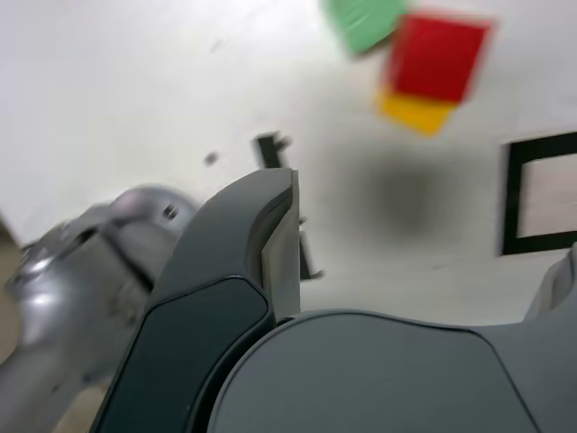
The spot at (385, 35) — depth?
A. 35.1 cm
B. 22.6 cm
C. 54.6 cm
B. 22.6 cm

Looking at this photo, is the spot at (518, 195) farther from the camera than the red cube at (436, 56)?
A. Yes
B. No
A. Yes

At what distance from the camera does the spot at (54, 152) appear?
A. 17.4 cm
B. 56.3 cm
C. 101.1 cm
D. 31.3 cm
D. 31.3 cm

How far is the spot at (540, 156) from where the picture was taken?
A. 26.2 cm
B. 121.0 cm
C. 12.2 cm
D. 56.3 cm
A. 26.2 cm

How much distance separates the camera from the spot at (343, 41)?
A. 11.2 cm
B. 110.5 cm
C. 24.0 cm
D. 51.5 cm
C. 24.0 cm

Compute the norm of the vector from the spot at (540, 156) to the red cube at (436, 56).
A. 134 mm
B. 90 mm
A. 134 mm

